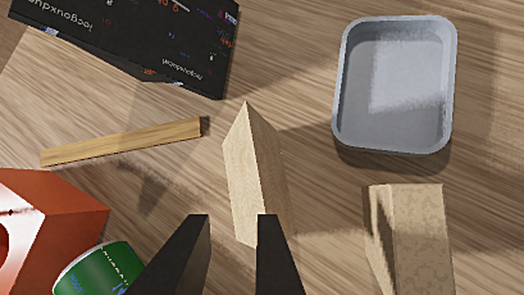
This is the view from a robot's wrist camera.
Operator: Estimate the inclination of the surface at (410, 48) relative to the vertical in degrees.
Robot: 90
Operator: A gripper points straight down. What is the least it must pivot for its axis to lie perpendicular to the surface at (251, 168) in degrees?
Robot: 56
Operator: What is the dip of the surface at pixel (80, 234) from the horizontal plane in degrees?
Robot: 90
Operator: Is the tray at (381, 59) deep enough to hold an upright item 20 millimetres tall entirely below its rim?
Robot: nope
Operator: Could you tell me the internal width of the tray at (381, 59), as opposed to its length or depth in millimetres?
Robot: 64
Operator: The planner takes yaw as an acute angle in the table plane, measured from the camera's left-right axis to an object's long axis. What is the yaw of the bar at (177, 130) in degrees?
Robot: 7
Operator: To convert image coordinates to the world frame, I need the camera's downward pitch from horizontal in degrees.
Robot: 72
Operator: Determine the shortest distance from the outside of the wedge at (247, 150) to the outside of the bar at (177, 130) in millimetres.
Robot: 19
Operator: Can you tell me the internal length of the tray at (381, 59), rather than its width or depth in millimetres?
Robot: 86
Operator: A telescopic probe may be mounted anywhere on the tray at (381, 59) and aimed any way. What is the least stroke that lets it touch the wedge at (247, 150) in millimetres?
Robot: 40
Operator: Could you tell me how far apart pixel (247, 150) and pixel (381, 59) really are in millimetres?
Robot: 123
